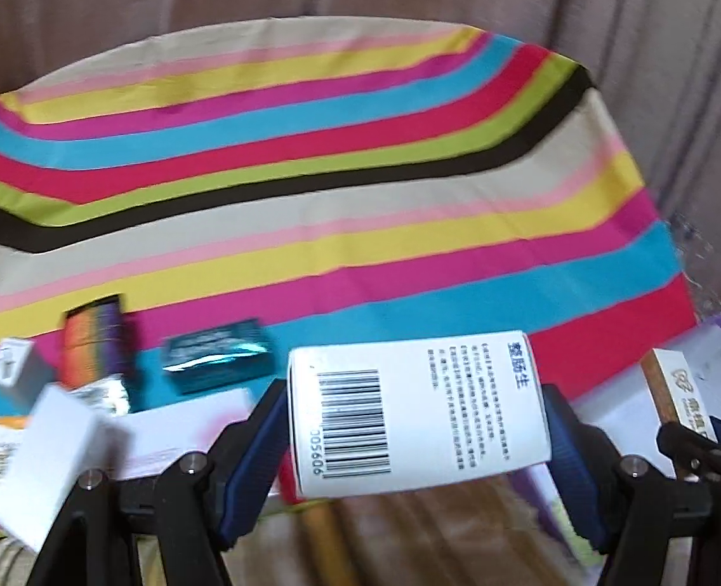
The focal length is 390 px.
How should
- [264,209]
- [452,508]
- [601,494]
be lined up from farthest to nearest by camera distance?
[264,209] > [452,508] > [601,494]

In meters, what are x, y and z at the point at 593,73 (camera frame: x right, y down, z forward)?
(0.392, -0.386, 0.514)

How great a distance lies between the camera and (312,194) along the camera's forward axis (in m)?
0.405

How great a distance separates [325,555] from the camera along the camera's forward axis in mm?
141

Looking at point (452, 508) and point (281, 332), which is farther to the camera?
point (281, 332)

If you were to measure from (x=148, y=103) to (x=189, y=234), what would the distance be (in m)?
0.303

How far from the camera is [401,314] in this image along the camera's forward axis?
0.292m

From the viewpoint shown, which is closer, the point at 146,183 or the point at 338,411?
the point at 338,411

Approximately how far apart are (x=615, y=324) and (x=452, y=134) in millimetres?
338

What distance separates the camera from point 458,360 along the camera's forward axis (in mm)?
99

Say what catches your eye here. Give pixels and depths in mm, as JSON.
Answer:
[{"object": "white barcode box", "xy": [417, 407], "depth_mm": 93}, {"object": "striped cloth", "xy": [284, 191], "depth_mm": 410}, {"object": "teal box", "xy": [217, 356], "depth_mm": 229}, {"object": "striped cushion", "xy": [410, 572], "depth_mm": 130}, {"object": "dental box", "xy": [680, 394], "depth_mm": 155}, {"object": "pink-and-white box", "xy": [182, 432], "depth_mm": 183}]

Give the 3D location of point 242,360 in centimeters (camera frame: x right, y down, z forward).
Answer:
(-7.4, 4.2, 23.6)

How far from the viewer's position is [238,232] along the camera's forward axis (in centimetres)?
35.8

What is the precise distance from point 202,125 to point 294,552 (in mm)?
539

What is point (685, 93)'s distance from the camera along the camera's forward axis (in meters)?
0.606

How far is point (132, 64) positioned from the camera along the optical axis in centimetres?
45.1

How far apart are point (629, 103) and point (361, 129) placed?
0.596m

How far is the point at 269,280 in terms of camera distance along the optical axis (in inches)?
12.32
